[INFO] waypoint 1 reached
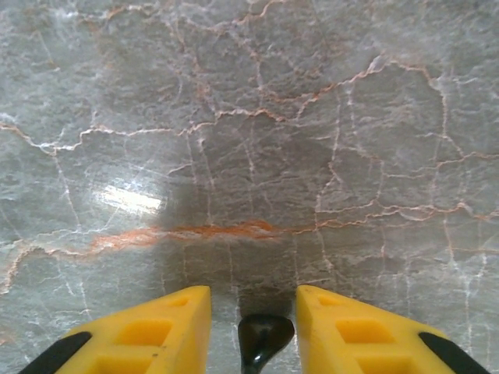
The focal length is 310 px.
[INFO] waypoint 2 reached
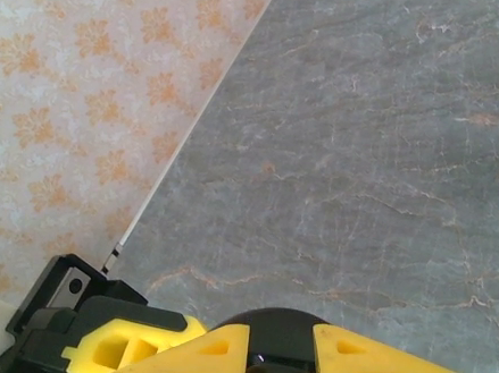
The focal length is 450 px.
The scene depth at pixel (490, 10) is 16.7 inches.
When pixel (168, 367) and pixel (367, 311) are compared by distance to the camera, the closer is pixel (168, 367).
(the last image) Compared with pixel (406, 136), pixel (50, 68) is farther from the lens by 6.6 inches.
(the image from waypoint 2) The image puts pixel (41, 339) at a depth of 6.0 inches.
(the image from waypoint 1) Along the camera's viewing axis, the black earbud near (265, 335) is 3.4 inches out.
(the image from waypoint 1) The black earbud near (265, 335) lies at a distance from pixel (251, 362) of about 0.3 inches.
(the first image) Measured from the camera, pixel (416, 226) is 3.2 inches away.
